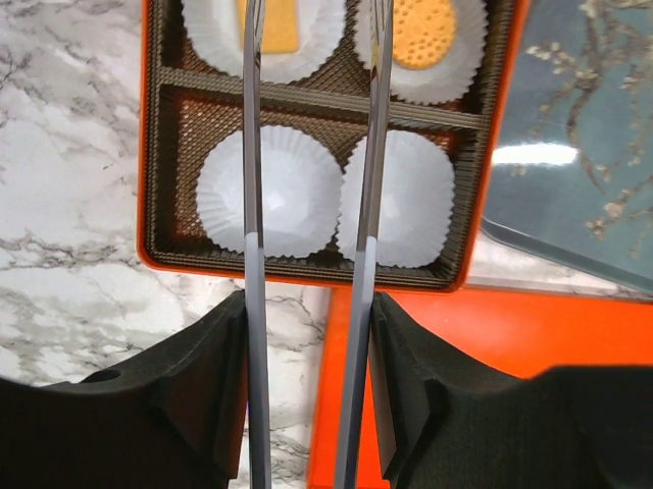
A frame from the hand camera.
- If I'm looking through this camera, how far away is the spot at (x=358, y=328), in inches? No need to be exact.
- Roughly 5 inches.
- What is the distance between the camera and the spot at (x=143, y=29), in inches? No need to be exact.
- Roughly 8 inches.
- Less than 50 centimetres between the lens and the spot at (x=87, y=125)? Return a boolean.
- True
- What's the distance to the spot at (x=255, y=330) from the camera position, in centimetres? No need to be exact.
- Roughly 13 centimetres.
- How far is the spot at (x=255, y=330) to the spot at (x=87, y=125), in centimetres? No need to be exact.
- Roughly 22 centimetres.
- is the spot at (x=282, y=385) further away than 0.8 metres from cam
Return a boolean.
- False
